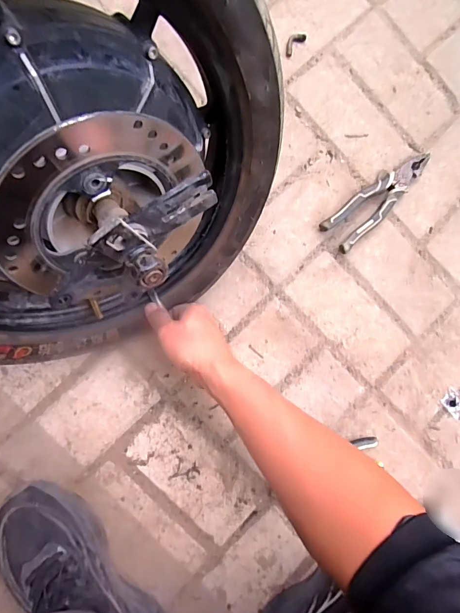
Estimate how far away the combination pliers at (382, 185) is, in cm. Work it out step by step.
Edges: (339, 245), (425, 166)
Physical size parallel to the image plane ~ 16.4 cm
Apparent size = sqrt((425 - 339)**2 + (245 - 166)**2) = 117 px
Focal length ~ 380 px
Depth = focal length * physical size / apparent size = 380 * 16.4 / 117 = 53.3 cm
